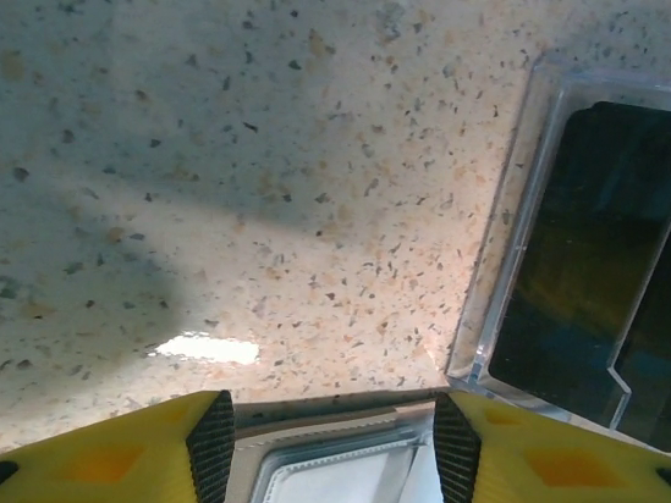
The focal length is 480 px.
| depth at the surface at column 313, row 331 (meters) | 0.124 |
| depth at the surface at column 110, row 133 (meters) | 0.081 |
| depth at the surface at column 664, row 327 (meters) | 0.124 |
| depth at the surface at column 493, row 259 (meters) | 0.152 |
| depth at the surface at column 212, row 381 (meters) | 0.113 |
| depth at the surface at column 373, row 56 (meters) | 0.102 |
